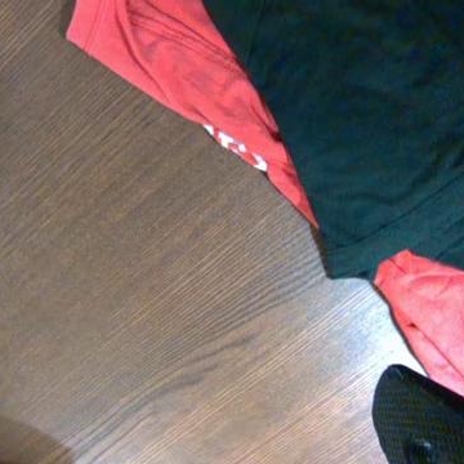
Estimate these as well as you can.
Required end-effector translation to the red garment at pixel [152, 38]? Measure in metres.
Left: 0.020 metres, up: 0.073 metres and forward: 0.244 metres

